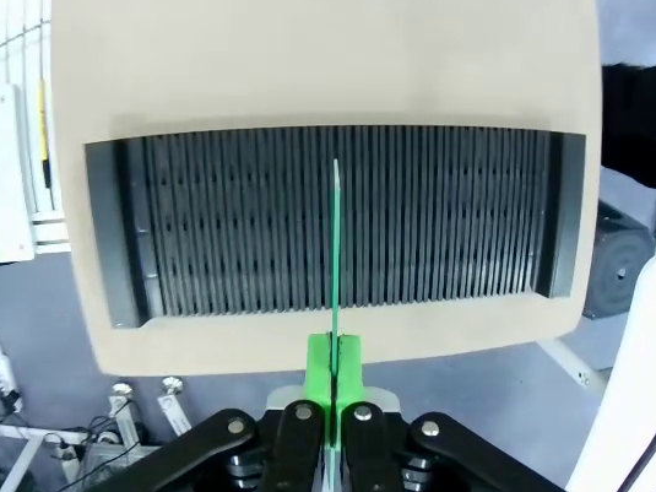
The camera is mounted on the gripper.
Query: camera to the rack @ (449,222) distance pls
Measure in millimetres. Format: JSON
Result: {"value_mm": 423}
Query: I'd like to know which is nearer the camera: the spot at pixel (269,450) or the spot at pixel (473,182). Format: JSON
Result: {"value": "spot at pixel (269,450)"}
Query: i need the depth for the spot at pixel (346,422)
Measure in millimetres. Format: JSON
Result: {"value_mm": 102}
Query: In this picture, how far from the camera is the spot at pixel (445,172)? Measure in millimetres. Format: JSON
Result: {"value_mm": 408}
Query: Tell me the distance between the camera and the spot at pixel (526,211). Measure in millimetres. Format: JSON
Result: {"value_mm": 429}
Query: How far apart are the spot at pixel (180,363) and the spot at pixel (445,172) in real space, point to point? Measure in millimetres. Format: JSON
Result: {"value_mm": 344}
